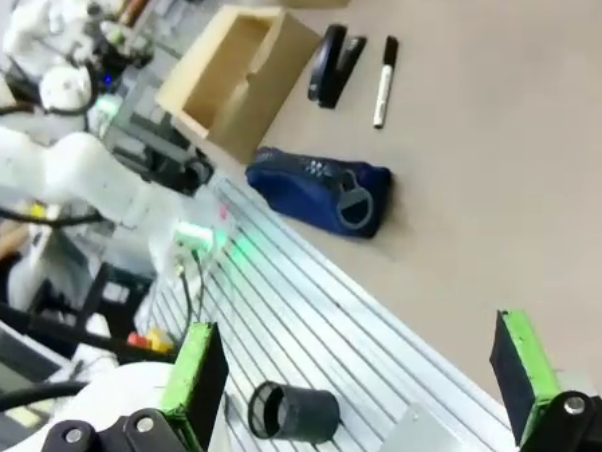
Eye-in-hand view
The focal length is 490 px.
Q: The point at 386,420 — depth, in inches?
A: 22.9 inches
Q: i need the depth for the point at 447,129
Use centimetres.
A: 48.9 centimetres
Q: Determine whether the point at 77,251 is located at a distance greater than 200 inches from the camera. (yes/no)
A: no
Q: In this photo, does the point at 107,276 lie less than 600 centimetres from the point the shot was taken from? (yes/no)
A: yes
